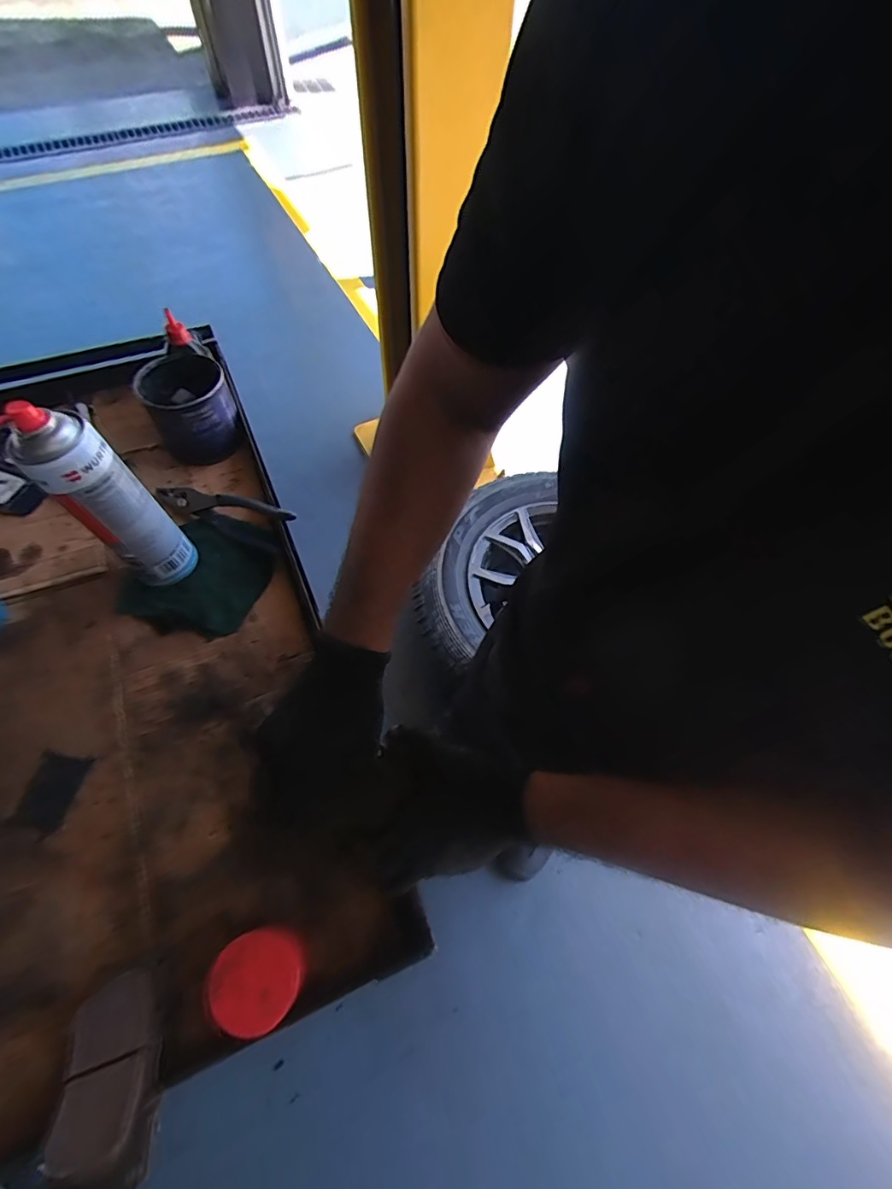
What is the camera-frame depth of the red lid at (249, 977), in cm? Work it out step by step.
Edge pixels: (256, 929), (256, 1040)
Actual size across the view ≈ 8.2 cm
Size in pixels = 1040 - 929 = 111 px
Focal length ≈ 500 px
Distance from the camera = focal length · actual size / size in pixels = 500 · 8.2 / 111 = 36.9 cm
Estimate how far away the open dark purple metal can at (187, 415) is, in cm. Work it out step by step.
Edge pixels: (165, 354), (224, 460)
Actual size across the view ≈ 15.6 cm
Size in pixels = √((224 - 165)² + (460 - 354)²) = 121 px
Distance from the camera = focal length · actual size / size in pixels = 500 · 15.6 / 121 = 64.5 cm
